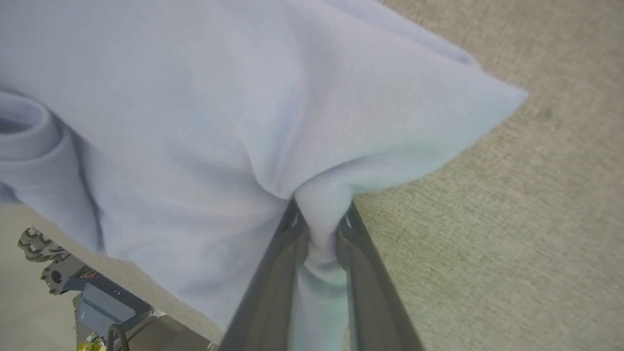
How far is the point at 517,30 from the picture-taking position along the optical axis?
83 millimetres

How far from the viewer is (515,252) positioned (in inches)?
3.93

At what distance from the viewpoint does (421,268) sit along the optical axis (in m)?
0.111

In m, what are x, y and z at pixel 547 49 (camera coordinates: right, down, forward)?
(0.084, -0.045, 0.082)

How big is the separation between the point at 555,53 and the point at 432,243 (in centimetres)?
8.6

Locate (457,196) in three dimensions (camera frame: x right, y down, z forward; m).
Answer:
(0.063, 0.009, 0.103)

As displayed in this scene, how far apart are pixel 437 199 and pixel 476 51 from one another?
2.36 inches

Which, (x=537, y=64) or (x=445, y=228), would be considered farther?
(x=445, y=228)

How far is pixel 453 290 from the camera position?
4.28 inches

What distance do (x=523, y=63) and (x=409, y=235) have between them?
0.080m

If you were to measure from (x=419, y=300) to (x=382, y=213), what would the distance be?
0.149 feet

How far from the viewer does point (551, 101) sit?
85mm

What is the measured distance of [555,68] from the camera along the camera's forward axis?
0.270 feet

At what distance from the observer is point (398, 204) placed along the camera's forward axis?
0.357ft

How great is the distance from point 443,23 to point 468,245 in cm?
9.2

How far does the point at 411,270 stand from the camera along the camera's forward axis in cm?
11.3

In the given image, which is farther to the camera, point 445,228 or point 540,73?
point 445,228

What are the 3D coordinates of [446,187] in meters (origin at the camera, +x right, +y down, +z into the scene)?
(0.058, 0.005, 0.104)

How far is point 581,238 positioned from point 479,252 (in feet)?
0.123

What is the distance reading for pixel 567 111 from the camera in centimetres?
8.4
